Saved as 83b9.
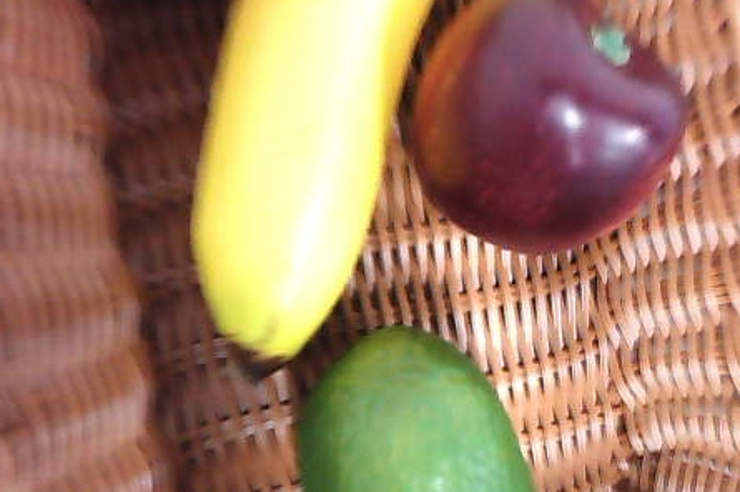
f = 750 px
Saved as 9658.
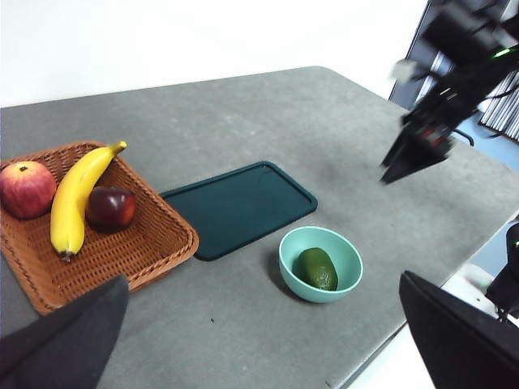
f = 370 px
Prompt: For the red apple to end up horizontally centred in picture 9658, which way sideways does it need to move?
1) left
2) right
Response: 2

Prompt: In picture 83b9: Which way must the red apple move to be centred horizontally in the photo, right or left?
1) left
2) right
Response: 1

